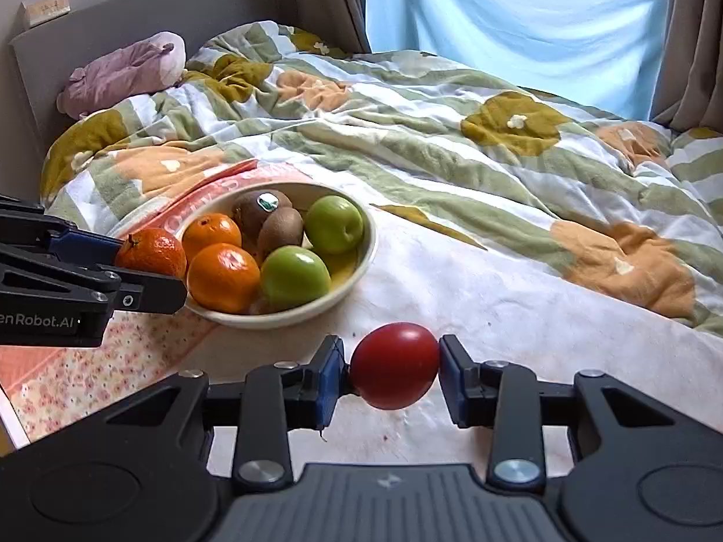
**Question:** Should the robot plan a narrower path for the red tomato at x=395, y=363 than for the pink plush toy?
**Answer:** yes

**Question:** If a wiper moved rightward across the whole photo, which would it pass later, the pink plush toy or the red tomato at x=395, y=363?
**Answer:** the red tomato

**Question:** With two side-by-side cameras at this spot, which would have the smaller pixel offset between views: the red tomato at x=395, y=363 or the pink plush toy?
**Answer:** the pink plush toy

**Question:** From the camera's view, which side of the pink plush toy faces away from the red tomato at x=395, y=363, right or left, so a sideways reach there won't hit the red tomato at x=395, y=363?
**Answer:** left

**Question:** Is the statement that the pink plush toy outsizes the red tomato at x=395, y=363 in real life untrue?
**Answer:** no

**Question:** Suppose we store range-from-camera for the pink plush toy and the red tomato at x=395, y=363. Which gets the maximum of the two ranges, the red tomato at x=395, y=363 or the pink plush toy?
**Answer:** the pink plush toy

